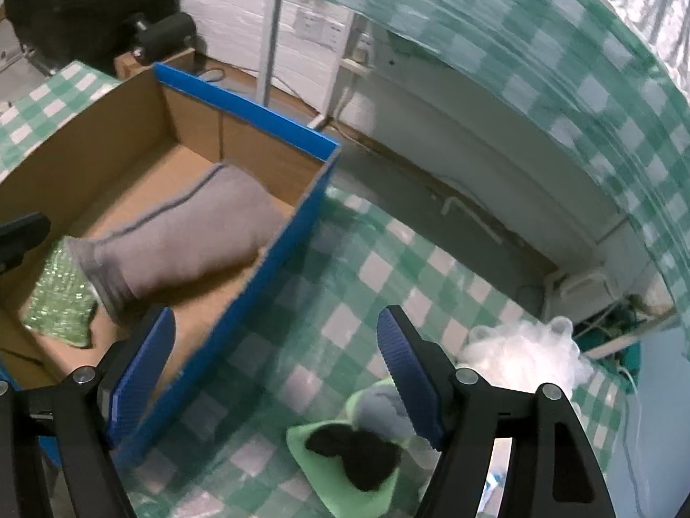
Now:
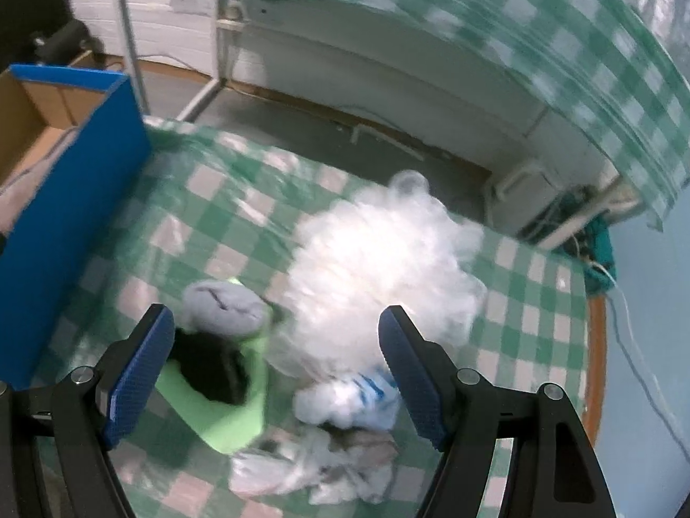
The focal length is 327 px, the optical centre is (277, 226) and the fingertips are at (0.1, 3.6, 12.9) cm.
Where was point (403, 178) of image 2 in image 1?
[555, 320]
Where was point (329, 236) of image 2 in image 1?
[498, 364]
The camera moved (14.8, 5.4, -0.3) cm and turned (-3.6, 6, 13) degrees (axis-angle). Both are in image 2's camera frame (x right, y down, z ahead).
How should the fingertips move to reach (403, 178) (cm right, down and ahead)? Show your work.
Same point in image 1: (555, 320)
Lens distortion: too large to triangulate
Depth ~ 23.7 cm
Right of the camera ~ 9.7 cm
Down from the camera ~ -3.7 cm
Offset = (right, down, depth) - fingertips = (9.7, -3.7, 23.7) - (0.1, 3.6, 12.9) = (9.6, -7.3, 10.8) cm
Between the fingers? no
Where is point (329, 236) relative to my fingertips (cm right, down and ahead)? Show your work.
Same point in image 1: (498, 364)
Lens distortion: too large to triangulate
Depth ~ 23.5 cm
Right of the camera = (x - centre x) * depth / focal length = (329 - 277) * 23.5 / 327 = 3.7 cm
Down from the camera = (y - centre y) * depth / focal length = (236 - 226) * 23.5 / 327 = 0.7 cm
Offset = (right, down, depth) - fingertips = (3.7, 0.7, 23.5) - (0.1, 3.6, 12.9) = (3.6, -2.9, 10.6) cm
Between the fingers? no
